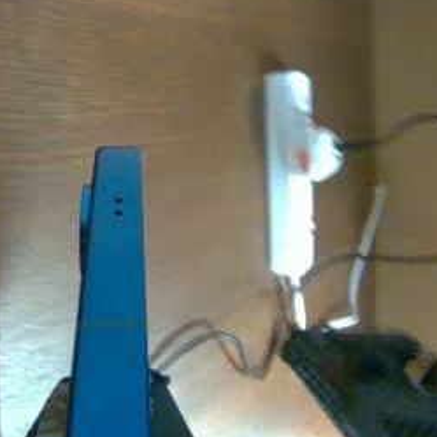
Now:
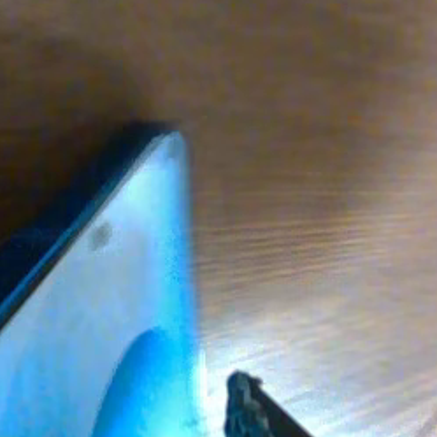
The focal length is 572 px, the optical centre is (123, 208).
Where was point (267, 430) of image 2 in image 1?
on the gripper
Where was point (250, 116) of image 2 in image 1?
out of view
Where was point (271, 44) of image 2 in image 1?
out of view
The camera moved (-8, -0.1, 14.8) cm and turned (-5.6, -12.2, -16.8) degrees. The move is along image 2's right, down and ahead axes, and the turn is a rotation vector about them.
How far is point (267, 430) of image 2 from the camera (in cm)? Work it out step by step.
Same point in image 1: it moves with the camera, so can't triangulate
Estimated depth: about 7.5 cm
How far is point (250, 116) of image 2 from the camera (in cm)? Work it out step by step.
Same point in image 1: out of view, so can't triangulate
Estimated depth: about 13.0 cm
